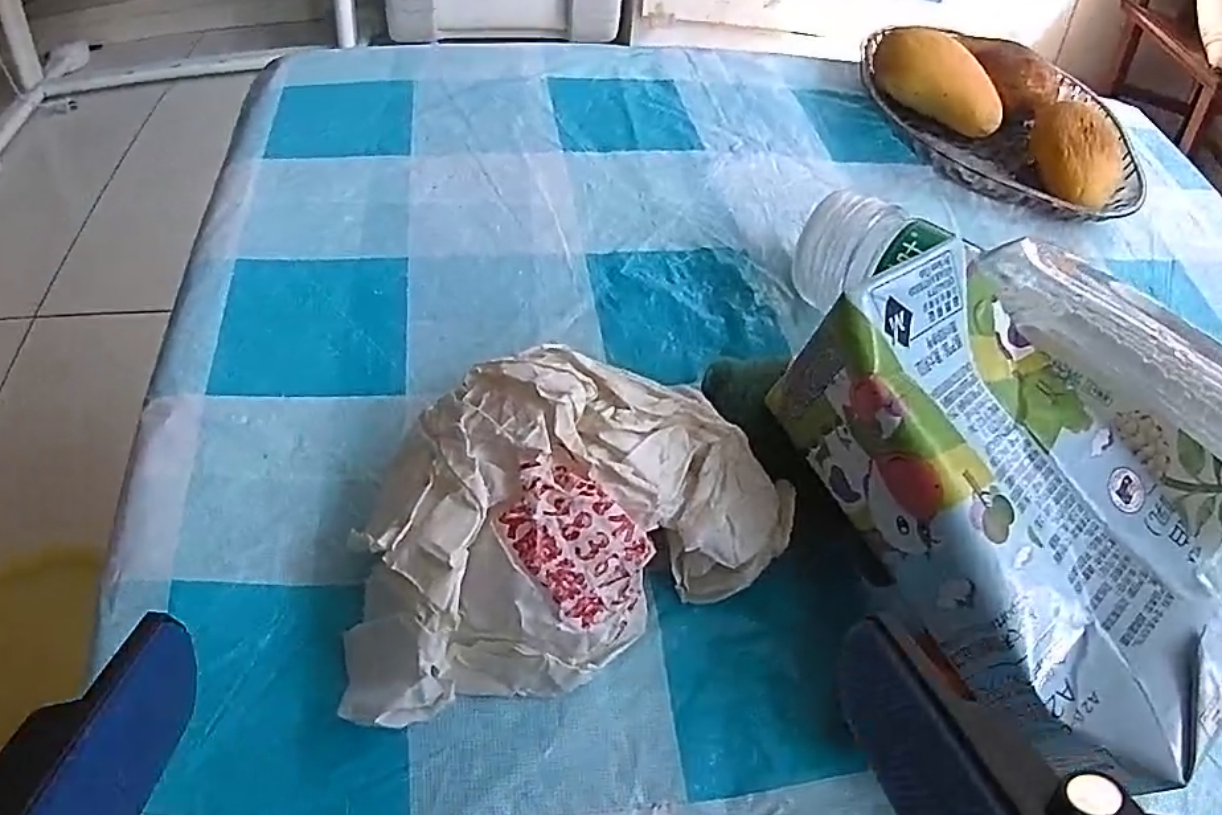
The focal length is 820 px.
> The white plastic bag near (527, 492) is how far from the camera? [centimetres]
15.9 cm.
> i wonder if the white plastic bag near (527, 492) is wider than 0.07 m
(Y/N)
Y.
